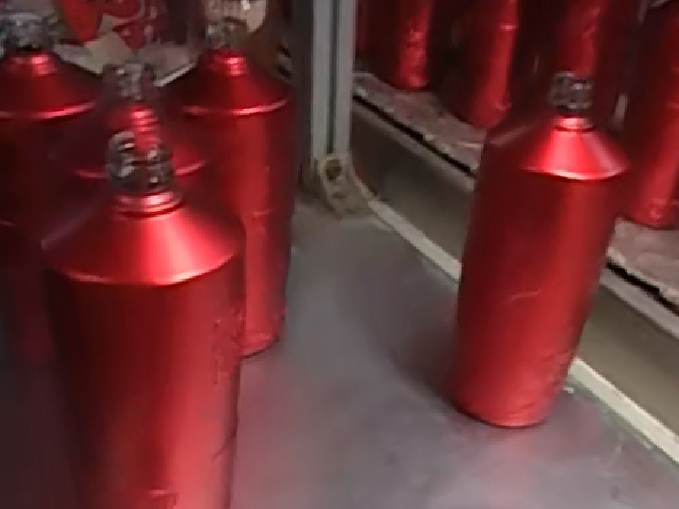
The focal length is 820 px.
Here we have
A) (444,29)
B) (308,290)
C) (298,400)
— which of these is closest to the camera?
(298,400)

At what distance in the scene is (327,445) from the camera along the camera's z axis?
491 mm

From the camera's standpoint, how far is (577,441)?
20.64 inches

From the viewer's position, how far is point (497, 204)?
46.1 centimetres

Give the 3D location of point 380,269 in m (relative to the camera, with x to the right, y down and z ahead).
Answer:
(0.035, 0.013, 0.711)

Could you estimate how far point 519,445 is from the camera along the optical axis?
1.708 ft

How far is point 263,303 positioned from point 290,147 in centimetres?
11.0

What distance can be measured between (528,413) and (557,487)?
0.057 meters

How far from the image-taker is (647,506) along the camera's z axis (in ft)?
1.553

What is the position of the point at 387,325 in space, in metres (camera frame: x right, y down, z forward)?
(0.038, 0.056, 0.651)

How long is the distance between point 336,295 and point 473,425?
0.192 m

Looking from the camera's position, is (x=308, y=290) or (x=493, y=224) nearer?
(x=493, y=224)

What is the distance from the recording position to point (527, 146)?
18.06 inches

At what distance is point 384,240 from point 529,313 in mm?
277

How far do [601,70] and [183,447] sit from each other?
23.48 inches

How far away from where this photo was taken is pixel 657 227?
0.722 metres

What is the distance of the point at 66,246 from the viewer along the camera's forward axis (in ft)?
1.145

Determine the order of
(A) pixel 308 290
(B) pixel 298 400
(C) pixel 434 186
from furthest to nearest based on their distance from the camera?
(C) pixel 434 186, (A) pixel 308 290, (B) pixel 298 400

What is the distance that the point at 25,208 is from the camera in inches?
17.81

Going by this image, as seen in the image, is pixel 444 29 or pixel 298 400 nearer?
pixel 298 400

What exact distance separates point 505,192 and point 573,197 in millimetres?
38

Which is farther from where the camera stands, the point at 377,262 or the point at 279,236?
the point at 377,262

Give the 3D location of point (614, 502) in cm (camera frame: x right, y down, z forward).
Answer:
(16.2, 14.6, 47.9)
